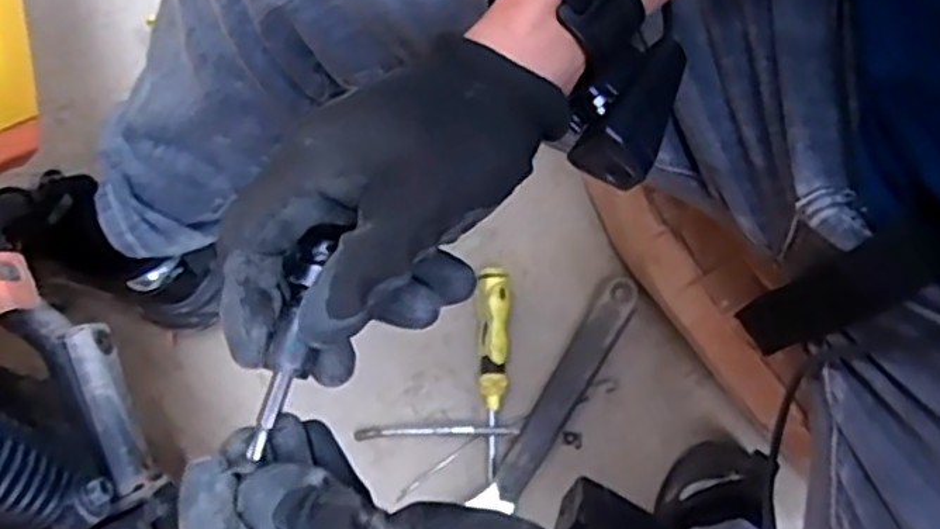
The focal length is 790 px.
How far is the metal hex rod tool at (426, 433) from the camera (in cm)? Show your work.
Edge pixels: (354, 432), (519, 431)
Physical size across the line of sight ≈ 14.3 cm
Apparent size = √((519 − 354)² + (432 − 431)²) = 165 px
Distance = focal length × physical size ÷ apparent size = 790 × 14.3 ÷ 165 = 68.5 cm
